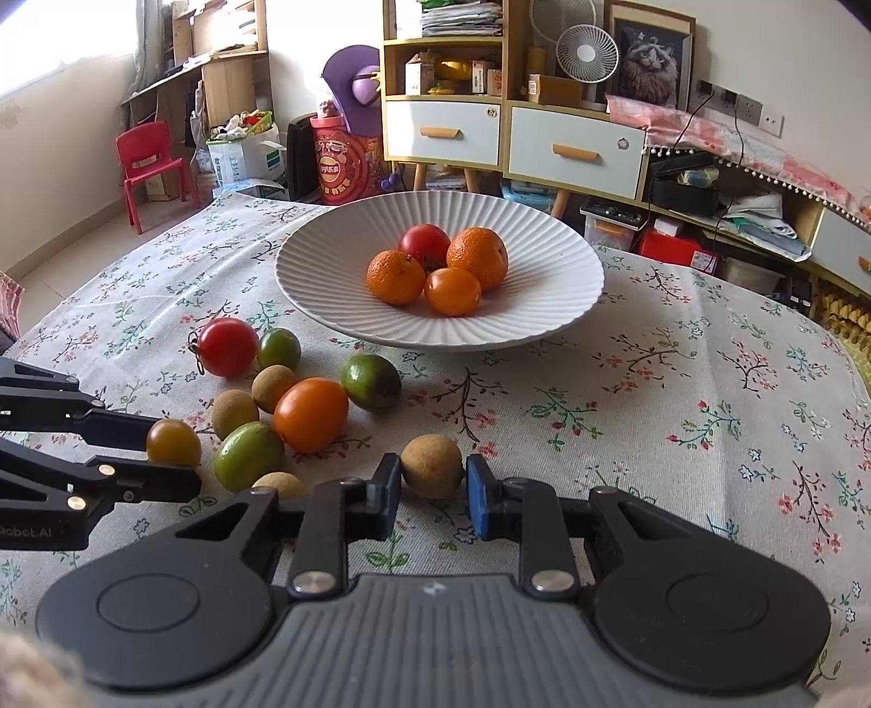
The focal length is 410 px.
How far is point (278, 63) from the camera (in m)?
1.314
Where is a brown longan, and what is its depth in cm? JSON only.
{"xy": [433, 466], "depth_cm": 13.4}
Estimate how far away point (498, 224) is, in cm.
30.5
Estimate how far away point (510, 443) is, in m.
0.182
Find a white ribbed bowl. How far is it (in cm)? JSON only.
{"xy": [545, 322], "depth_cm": 20.3}
